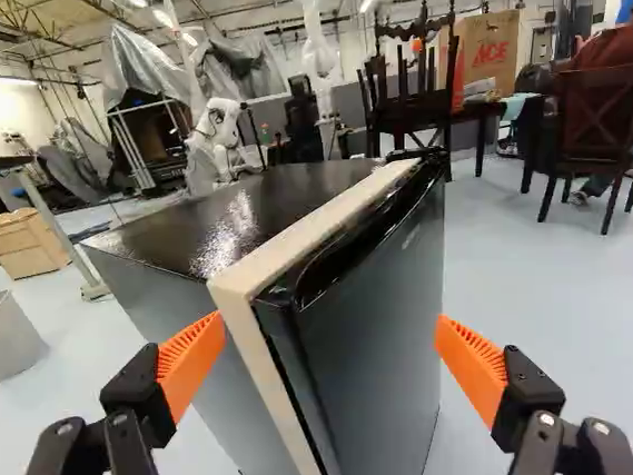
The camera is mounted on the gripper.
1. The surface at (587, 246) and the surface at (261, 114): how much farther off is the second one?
Approximately 2.04 m.
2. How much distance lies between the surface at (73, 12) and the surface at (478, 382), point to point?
Approximately 8.52 m.
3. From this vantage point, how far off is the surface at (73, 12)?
Approximately 5.58 m.
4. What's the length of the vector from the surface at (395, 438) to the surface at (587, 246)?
Approximately 1.82 m.
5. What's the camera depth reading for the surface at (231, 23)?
Approximately 6.84 m.
